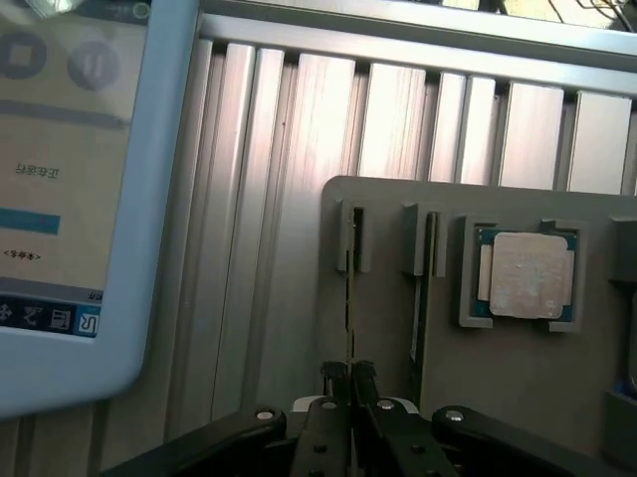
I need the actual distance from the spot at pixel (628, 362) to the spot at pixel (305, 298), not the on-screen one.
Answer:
About 18.0 cm.
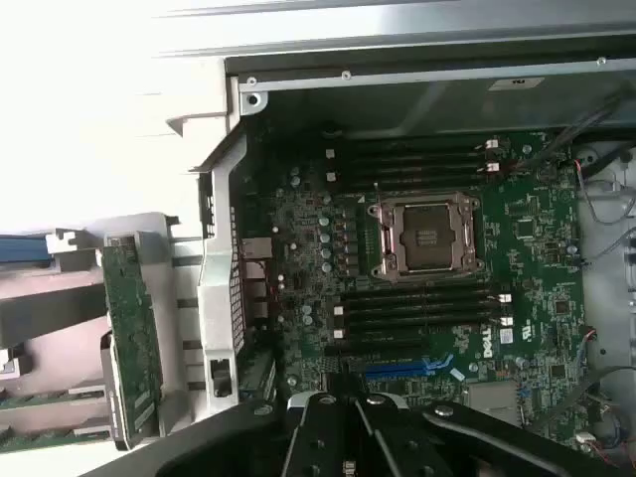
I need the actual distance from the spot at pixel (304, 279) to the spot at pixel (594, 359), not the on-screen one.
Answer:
About 28.2 cm.
